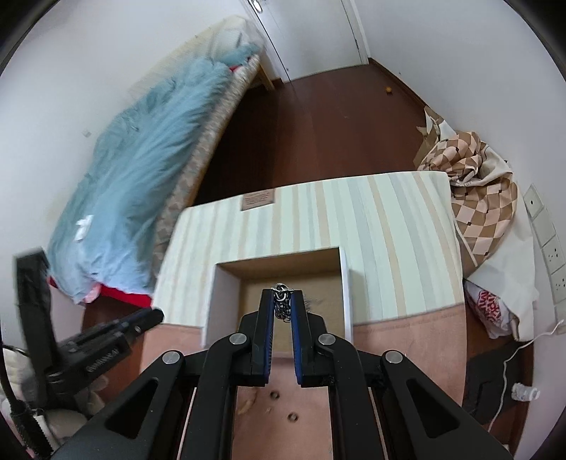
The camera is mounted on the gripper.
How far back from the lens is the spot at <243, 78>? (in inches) ~43.9 inches
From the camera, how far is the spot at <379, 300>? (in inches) ~10.2 inches
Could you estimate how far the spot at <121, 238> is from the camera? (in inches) ~16.4 inches
